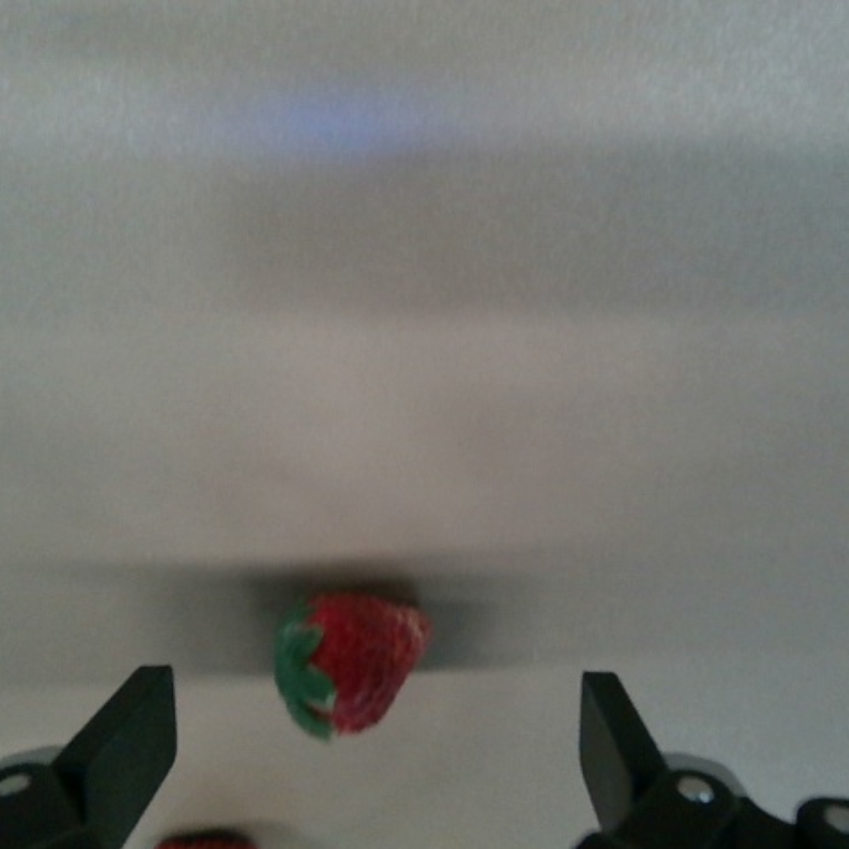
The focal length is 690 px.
Say the depth of the red strawberry at (x=347, y=651). [centimetres] Tell me briefly. -> It's 15.1 cm away.
The red strawberry at (x=347, y=651) less wide than 1.7 cm? Return a boolean. -> False
